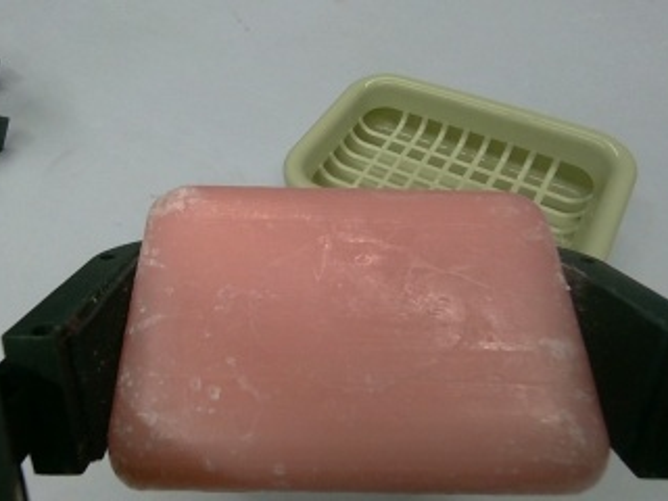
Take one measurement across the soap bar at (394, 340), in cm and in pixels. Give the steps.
Physical span ~ 7.0 cm
Opposite edges: (125, 337), (580, 343)
Span in pixels = sqrt((580 - 125)**2 + (343 - 337)**2) = 455 px
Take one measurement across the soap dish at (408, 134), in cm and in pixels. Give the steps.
Physical span ~ 12.2 cm
Opposite edges: (316, 124), (629, 197)
Span in pixels = sqrt((629 - 316)**2 + (197 - 124)**2) = 321 px
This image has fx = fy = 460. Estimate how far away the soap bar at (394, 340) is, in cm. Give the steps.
Depth = focal length * physical span / span in pixels = 460 * 7.0 / 455 = 7.1 cm
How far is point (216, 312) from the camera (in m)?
0.071
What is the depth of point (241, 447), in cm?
6.1
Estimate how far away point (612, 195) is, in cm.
16.0
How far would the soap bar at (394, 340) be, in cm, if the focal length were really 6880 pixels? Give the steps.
Depth = focal length * physical span / span in pixels = 6880 * 7.0 / 455 = 105.8 cm
